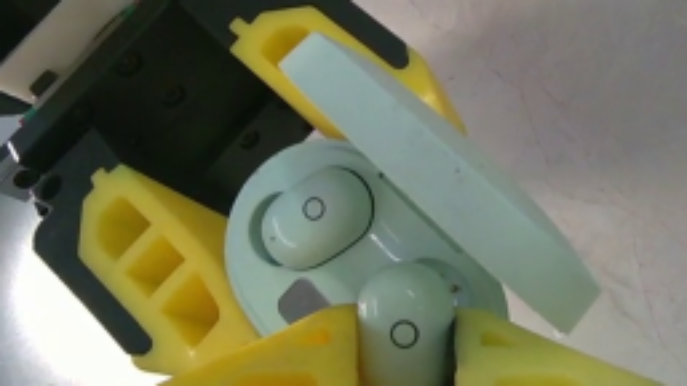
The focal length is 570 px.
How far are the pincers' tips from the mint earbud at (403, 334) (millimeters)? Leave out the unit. 14
